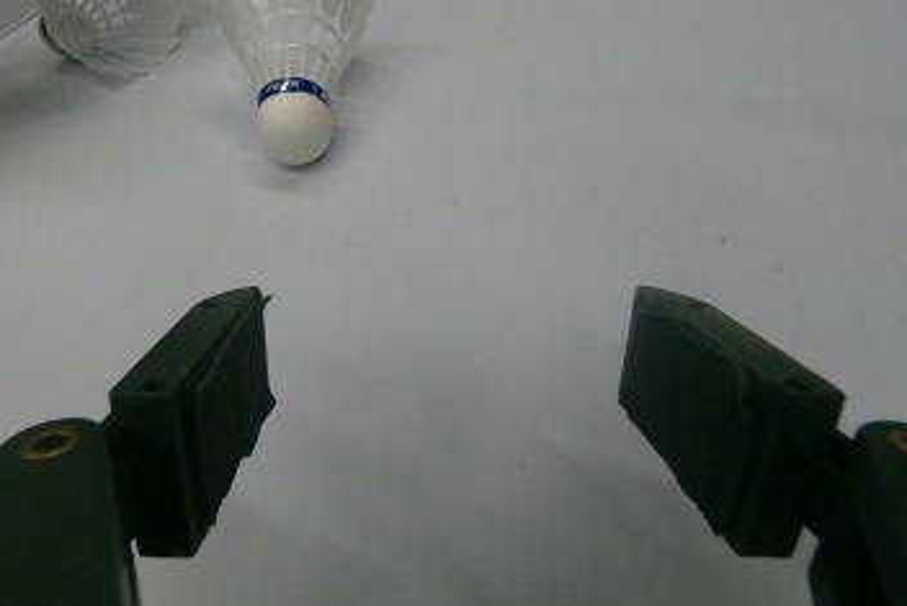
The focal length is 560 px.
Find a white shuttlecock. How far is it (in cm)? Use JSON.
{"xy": [114, 34], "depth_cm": 28.7}
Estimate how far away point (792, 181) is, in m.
0.154
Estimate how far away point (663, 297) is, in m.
0.093
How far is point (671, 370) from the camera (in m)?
0.086
